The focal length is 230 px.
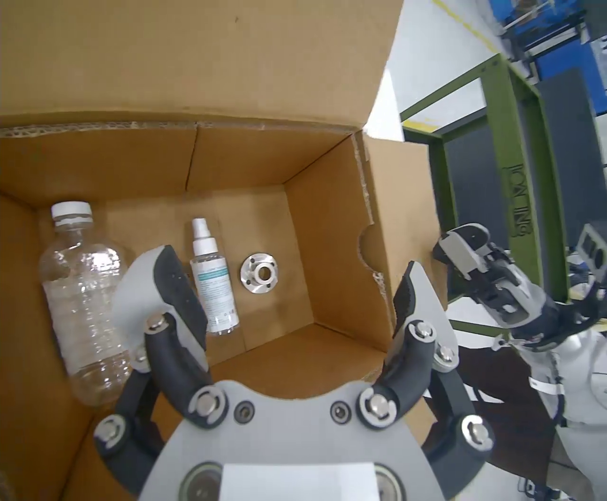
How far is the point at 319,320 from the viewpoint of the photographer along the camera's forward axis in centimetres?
34.7

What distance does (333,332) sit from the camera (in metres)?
0.31

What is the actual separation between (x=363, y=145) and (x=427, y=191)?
11.5 centimetres

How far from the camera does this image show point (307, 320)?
1.175ft

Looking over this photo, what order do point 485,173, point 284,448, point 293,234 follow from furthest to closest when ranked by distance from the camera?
point 485,173, point 293,234, point 284,448

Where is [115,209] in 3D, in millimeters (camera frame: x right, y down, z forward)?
(-200, -48, 243)

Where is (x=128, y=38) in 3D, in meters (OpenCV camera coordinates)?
(-0.084, -0.108, 0.103)

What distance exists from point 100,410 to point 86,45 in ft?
0.99

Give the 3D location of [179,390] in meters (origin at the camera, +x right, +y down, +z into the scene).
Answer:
(-0.033, 0.039, 0.062)

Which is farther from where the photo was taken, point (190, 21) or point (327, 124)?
point (327, 124)

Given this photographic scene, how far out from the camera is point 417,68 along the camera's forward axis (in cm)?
175.8

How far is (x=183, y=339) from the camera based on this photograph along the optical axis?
0.08 meters

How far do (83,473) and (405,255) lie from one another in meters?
0.33

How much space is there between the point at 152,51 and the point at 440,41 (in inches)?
121.48

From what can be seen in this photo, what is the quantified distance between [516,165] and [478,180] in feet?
1.37

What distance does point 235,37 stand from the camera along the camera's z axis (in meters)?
0.12

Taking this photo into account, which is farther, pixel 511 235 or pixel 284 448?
pixel 511 235

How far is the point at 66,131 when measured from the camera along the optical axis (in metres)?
0.11

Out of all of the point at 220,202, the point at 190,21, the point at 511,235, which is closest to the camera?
the point at 190,21

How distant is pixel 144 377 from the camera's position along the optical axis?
7.4cm

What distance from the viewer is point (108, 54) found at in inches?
4.05

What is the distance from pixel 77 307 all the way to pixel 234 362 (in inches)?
6.90

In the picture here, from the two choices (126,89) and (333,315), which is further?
(333,315)
